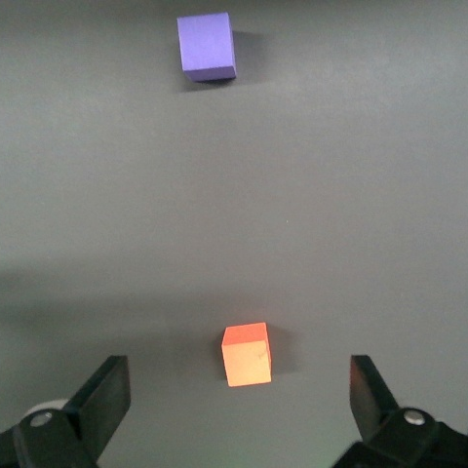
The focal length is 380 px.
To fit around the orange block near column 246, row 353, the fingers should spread 67 mm.
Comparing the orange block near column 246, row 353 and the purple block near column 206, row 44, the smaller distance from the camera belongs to the purple block.
